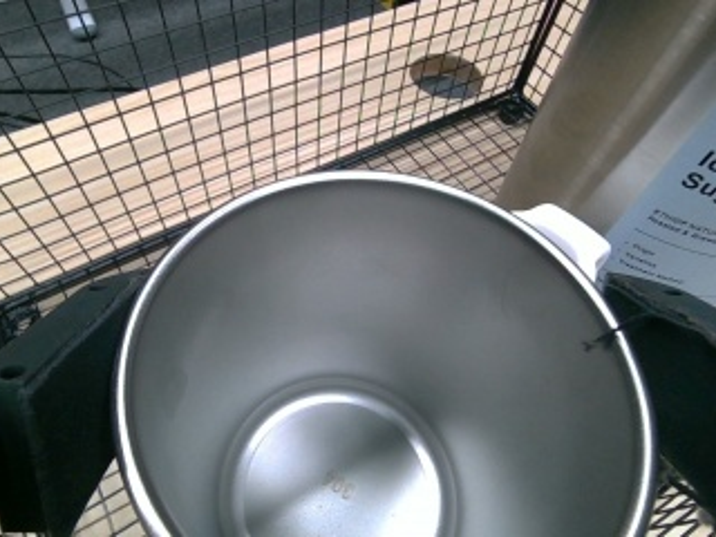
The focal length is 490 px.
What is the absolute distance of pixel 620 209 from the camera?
0.440 feet

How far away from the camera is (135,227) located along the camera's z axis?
0.223m

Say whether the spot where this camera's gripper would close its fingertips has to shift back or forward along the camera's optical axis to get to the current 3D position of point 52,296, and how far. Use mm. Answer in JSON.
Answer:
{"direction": "forward", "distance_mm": 102}

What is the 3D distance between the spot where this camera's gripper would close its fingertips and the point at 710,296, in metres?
0.104

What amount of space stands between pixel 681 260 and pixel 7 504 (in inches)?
6.09

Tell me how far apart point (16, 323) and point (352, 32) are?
0.287 metres

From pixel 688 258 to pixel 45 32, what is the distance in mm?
1633

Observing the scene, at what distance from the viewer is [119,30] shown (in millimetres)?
1330

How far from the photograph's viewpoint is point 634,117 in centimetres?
12.0

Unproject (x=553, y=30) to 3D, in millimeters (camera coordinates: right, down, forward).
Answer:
(146, -178, 370)

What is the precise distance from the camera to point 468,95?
0.321 m

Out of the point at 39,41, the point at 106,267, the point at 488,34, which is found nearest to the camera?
the point at 106,267

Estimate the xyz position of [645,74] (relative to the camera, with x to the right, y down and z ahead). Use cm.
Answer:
(6.6, -4.4, 11.4)

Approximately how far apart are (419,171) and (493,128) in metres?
0.063

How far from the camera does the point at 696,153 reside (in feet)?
0.372

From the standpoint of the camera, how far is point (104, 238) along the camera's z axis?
23.8 centimetres

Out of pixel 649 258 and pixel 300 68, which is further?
pixel 300 68

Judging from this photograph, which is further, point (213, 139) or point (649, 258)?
point (213, 139)

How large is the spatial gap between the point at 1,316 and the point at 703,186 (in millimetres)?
258

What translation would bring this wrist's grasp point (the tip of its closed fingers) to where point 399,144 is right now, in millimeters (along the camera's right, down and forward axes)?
(20, -79, 168)

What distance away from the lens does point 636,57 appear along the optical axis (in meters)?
0.115

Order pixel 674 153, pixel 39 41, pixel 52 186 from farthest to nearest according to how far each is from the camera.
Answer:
1. pixel 39 41
2. pixel 52 186
3. pixel 674 153

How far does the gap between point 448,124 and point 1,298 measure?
0.254 metres

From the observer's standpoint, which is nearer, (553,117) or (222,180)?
(553,117)

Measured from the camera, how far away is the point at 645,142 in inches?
4.75

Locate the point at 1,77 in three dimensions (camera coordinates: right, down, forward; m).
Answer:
(-0.908, -0.487, 1.177)

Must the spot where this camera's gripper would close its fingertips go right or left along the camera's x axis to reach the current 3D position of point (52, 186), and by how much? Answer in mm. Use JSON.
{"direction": "left", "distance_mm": 169}
